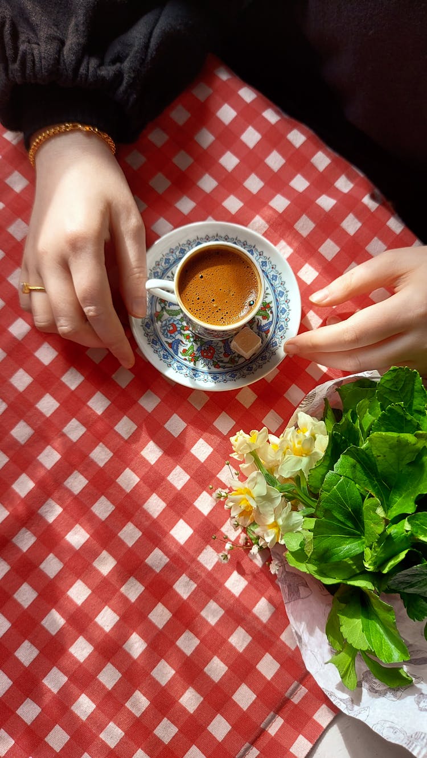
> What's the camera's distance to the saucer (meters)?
0.489 m
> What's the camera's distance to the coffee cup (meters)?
0.479 m
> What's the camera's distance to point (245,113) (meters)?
0.504 m
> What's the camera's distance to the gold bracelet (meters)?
0.477 m
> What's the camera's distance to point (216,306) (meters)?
0.480 m
